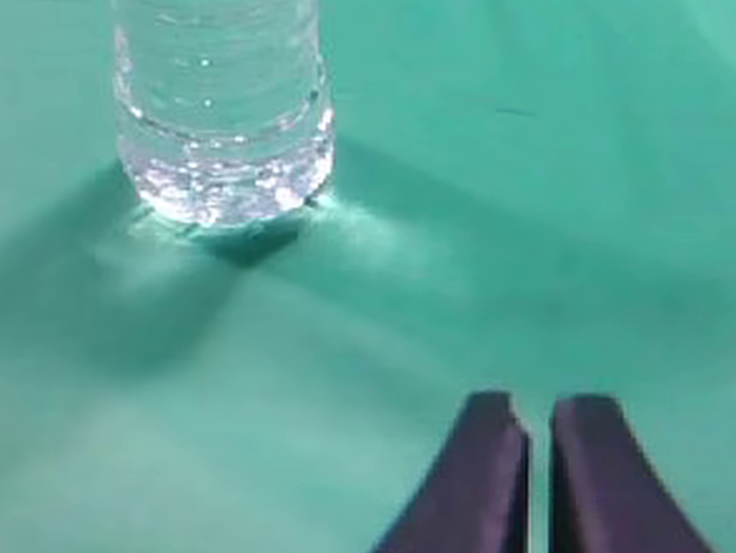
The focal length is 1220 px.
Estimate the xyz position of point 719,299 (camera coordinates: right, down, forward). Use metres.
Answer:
(0.091, 0.007, 0.316)

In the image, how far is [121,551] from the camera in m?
0.28

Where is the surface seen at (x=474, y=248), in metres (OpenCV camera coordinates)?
(0.029, -0.007, 0.335)

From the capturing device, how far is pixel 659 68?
1.272ft

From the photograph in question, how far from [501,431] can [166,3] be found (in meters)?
0.20

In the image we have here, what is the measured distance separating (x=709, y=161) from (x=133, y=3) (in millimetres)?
171

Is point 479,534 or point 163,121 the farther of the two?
point 163,121

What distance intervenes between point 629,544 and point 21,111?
1.077 ft

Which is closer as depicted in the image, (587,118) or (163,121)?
(163,121)

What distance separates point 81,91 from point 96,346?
106mm

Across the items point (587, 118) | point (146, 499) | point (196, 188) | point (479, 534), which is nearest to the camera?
point (479, 534)

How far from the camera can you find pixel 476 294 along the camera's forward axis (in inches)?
12.72

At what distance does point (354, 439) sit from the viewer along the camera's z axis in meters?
0.29

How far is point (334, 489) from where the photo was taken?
0.28 metres

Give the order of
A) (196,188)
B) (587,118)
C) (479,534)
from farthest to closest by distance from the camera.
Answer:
1. (587,118)
2. (196,188)
3. (479,534)

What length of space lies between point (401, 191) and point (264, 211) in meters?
0.04

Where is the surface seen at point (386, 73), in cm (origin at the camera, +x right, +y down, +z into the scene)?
(0.5, -6.5, 39.3)

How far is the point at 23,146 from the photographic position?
0.37m

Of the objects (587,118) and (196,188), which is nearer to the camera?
(196,188)

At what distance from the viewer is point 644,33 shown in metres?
0.40

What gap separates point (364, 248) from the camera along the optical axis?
33.7 centimetres

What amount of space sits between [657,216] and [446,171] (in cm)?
6.3

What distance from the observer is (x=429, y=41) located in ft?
1.33
